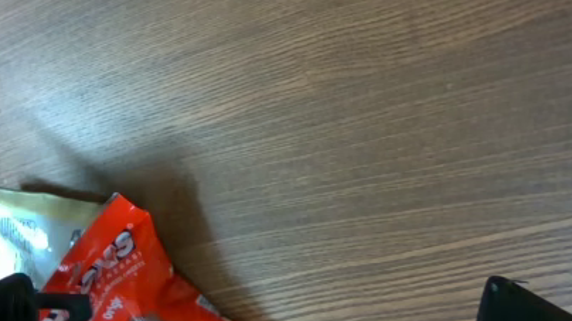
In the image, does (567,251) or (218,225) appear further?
(218,225)

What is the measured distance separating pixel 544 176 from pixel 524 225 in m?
0.033

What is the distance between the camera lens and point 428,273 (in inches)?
12.13

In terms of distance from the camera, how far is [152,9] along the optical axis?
33.0 cm

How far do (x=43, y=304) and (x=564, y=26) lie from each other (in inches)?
13.60

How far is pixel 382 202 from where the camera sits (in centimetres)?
30.9

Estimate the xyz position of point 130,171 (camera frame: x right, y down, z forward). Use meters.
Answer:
(-0.119, 0.009, 0.347)

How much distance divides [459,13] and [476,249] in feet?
0.488

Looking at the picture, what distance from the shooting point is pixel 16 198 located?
0.344m

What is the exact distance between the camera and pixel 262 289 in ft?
1.094

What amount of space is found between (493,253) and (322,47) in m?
0.171

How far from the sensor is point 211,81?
0.326 metres

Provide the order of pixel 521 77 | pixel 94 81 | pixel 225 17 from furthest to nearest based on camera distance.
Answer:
pixel 94 81, pixel 225 17, pixel 521 77

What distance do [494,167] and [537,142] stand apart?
1.12 inches

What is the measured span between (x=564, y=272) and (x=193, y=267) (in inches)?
9.56

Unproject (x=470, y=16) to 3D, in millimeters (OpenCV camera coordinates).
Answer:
(114, -90, 286)

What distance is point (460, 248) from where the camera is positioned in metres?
0.302

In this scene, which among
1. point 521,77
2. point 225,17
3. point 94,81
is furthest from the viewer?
point 94,81

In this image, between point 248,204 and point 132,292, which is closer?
point 132,292

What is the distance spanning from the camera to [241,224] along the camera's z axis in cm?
33.2

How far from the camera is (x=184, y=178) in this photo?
338 millimetres

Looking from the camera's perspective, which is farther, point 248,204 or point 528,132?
point 248,204

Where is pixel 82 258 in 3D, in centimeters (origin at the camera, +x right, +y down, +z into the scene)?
(-13.0, 6.2, 29.0)
